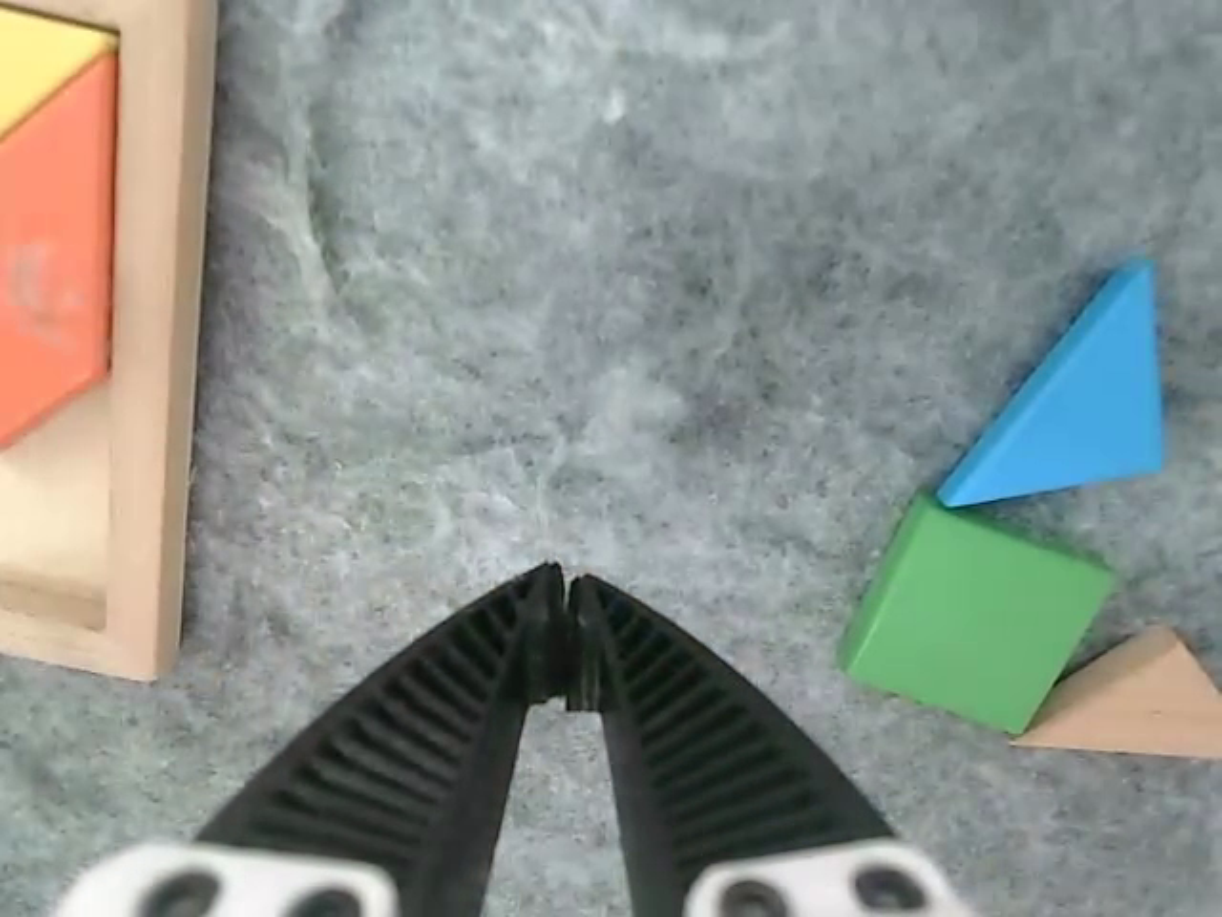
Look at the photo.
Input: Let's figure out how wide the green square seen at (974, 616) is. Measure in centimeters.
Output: about 3.7 centimeters
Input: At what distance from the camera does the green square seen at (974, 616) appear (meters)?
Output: about 0.154 meters
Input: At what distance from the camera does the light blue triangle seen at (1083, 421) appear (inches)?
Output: about 5.5 inches
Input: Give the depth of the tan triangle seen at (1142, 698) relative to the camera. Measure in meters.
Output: about 0.159 meters
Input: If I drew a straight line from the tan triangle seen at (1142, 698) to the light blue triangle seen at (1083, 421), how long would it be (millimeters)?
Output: about 57 millimeters
